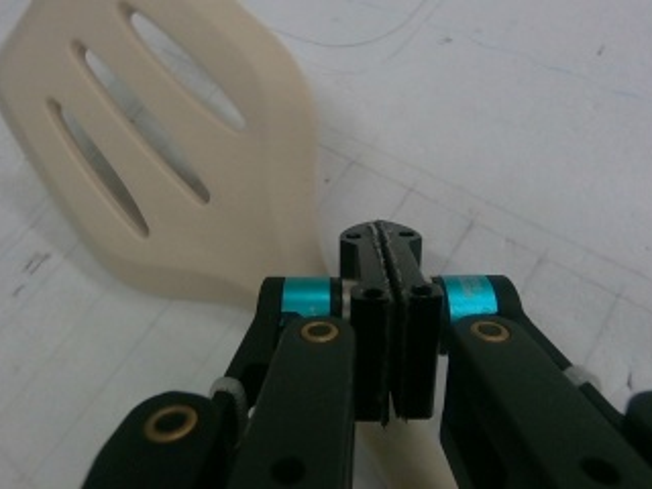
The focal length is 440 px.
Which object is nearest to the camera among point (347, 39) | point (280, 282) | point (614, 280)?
point (280, 282)

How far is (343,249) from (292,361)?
3.7 cm

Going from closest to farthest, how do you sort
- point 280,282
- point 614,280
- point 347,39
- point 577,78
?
point 280,282
point 614,280
point 577,78
point 347,39

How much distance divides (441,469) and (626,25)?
0.470 feet

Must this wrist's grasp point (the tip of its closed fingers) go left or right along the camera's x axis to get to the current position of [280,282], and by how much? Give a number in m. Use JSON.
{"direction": "left", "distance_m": 0.018}

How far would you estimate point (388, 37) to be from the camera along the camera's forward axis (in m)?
0.150

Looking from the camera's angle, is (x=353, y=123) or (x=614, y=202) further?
(x=353, y=123)

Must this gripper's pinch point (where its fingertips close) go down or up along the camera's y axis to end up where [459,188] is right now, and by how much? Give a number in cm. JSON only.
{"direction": "up", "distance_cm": 2.2}

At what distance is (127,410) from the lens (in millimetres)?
114

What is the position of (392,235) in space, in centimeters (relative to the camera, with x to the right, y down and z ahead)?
(1.4, -0.2, 9.4)

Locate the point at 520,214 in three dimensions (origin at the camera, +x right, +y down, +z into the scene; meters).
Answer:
(0.052, -0.008, 0.118)

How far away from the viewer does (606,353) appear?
0.101 m

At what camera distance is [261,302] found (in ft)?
0.269

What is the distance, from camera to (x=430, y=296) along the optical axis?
0.241ft

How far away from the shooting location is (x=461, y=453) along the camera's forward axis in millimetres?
70

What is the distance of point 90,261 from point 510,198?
0.405 feet

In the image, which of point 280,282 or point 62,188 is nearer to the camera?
point 280,282

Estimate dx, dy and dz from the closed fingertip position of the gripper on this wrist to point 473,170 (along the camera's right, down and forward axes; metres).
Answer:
(0.032, -0.028, 0.013)

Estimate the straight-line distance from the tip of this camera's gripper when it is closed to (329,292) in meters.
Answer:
0.033

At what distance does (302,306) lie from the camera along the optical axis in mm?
80

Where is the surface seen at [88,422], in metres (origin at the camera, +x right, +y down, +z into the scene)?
(-0.061, 0.046, 0.114)

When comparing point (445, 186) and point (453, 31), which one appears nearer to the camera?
point (445, 186)

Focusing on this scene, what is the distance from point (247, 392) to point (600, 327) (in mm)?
85

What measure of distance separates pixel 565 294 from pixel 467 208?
33 mm

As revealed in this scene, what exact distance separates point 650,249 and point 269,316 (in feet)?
0.317

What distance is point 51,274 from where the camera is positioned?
0.440 feet

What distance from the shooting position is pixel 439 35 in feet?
0.483
